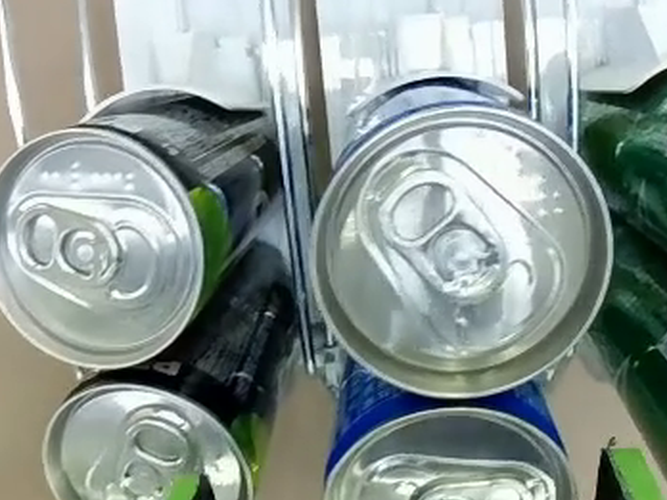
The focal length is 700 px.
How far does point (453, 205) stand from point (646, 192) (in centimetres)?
7.4

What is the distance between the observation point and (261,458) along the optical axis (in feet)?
0.542

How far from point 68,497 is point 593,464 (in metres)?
0.227

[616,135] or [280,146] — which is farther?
[280,146]

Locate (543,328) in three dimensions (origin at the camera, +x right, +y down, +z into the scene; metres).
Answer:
(0.036, 0.013, 0.115)

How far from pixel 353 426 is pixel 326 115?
13.6cm

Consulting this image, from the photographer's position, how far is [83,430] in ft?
0.500

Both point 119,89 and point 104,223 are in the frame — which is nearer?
point 104,223

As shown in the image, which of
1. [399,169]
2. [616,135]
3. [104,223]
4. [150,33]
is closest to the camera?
[399,169]

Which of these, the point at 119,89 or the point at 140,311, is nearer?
the point at 140,311

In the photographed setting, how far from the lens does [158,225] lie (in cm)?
13.6

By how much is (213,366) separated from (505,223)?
0.083m

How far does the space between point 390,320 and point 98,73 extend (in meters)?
0.185

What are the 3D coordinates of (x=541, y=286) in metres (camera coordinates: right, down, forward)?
(0.035, 0.006, 0.113)

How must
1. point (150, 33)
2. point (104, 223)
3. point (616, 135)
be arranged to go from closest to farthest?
point (104, 223) → point (616, 135) → point (150, 33)

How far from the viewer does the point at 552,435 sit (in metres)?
0.127

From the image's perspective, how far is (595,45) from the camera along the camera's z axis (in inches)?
9.00

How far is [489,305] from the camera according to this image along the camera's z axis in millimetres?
115

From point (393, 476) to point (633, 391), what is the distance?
7.9 cm

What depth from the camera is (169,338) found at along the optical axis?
0.462ft

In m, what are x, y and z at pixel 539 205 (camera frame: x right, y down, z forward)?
(0.034, -0.007, 0.111)

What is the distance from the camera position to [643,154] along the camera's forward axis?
15.9cm

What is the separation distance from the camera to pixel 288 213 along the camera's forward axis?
0.249 meters
